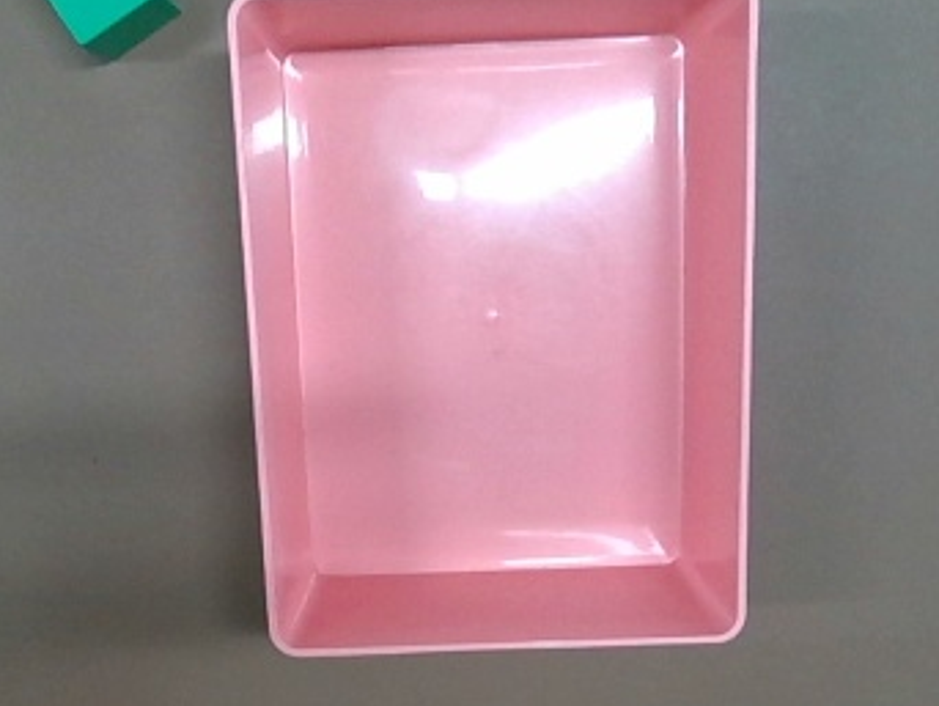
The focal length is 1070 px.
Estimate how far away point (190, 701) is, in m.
0.654
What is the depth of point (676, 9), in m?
0.521
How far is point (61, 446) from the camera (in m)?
0.622
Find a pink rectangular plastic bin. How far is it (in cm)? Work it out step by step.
Position in the image: (490, 616)
Edge pixels: (250, 323), (749, 305)
Size in the image = √((749 − 250)² + (323 − 305)²) = 499 px
True size ≈ 24.3 cm
Depth = focal length × true size ÷ size in the image = 1070 × 24.3 ÷ 499 = 52.1 cm
